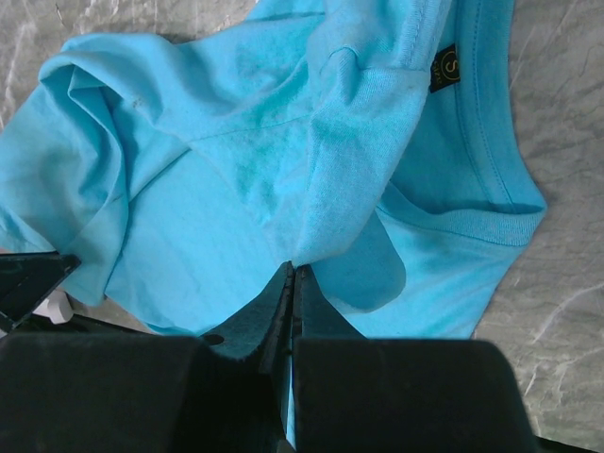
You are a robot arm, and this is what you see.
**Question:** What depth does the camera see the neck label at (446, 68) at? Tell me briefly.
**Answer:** The camera is 17.8 cm from the neck label at (446, 68).

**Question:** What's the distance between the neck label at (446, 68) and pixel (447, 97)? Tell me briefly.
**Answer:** Somewhere around 1.4 cm.

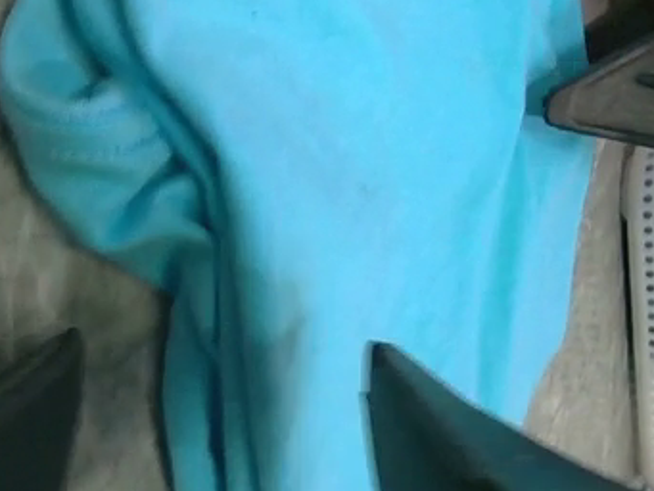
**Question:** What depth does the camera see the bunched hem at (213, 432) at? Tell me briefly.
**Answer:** The camera is 16.7 cm from the bunched hem at (213, 432).

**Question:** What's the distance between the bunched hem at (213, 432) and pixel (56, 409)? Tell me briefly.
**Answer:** Somewhere around 4.5 cm.

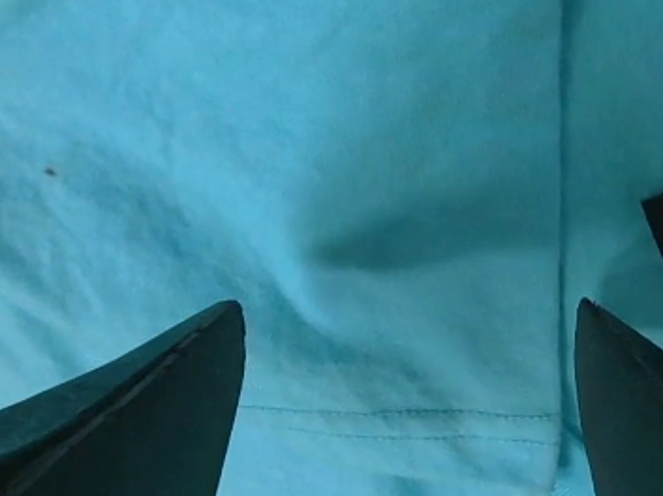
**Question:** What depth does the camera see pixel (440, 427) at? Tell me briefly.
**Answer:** The camera is 18.3 cm from pixel (440, 427).

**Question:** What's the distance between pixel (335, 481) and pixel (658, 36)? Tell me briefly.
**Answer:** Somewhere around 14.7 cm.

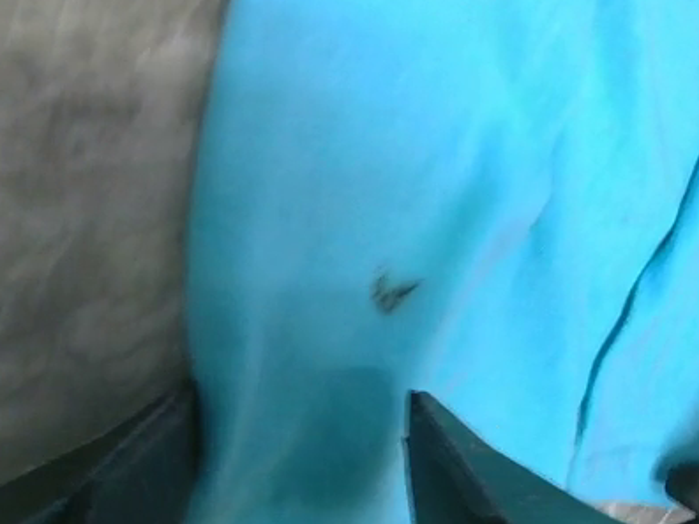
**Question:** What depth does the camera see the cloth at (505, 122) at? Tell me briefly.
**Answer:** The camera is 17.7 cm from the cloth at (505, 122).

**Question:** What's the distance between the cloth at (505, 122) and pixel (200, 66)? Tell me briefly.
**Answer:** Somewhere around 8.1 cm.

